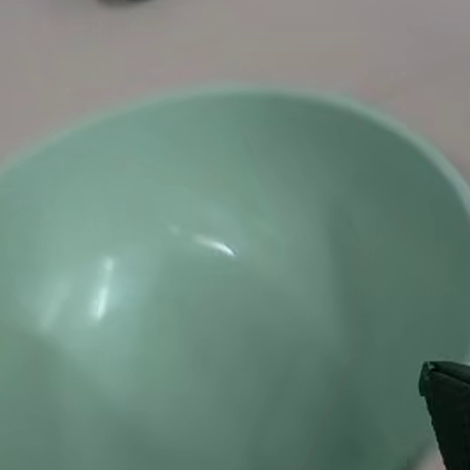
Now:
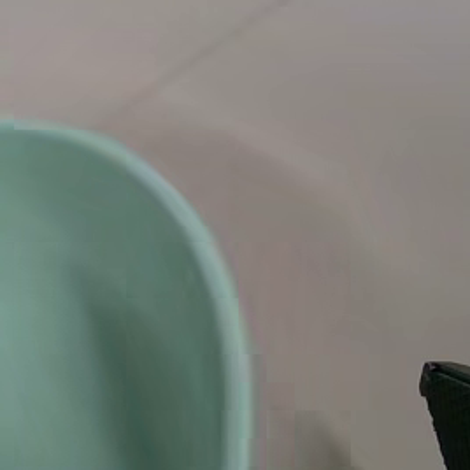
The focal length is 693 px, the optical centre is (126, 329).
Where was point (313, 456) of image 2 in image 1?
out of view
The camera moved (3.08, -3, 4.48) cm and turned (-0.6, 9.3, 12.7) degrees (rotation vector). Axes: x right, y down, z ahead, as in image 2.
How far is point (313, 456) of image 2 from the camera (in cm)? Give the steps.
Match in image 1: out of view, so can't triangulate
Depth ≈ 13.3 cm
